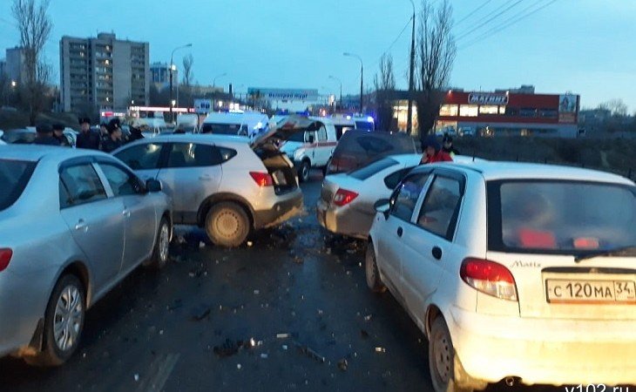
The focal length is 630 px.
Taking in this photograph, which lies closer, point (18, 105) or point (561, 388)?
point (561, 388)

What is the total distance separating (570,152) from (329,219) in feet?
180

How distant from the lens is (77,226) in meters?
4.95

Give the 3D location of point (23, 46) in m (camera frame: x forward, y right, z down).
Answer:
(31.12, -14.62, -7.43)

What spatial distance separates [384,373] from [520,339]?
4.35 feet

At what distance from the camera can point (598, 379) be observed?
3.80 metres

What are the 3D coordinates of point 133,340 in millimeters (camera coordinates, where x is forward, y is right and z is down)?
(5367, -1580, 1237)

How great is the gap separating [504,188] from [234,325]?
286 centimetres

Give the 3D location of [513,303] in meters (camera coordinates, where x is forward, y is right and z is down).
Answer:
(3.80, 1.19, 0.65)

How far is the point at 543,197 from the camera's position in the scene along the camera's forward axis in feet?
14.0

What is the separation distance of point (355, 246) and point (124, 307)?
13.9 feet

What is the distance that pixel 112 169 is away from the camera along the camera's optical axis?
21.1 ft

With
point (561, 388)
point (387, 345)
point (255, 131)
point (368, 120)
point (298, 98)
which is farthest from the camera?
point (298, 98)

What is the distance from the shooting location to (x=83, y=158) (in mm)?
5715

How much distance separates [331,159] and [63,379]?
11.0m

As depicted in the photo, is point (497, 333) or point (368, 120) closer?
point (497, 333)

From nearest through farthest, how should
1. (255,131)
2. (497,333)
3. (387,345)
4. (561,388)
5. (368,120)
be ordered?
(497,333)
(561,388)
(387,345)
(255,131)
(368,120)

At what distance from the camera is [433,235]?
4656 millimetres

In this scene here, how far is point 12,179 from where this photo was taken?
4812mm

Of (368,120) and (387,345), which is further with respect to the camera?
(368,120)

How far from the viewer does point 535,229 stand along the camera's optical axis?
4.09 m

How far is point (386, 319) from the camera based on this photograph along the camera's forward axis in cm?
611

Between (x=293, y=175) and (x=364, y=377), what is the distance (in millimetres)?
6066
